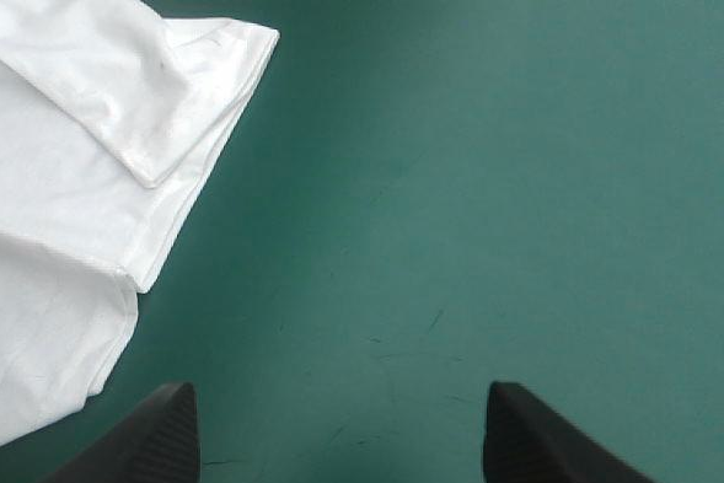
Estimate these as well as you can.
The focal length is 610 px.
The white T-shirt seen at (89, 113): lateral and vertical shift needed to align the TCP in centimetres?
Answer:
left 15.7 cm, up 2.6 cm
how far till the fingertips are even with the white T-shirt
(Unit: centimetres)
Answer:
29.9 cm
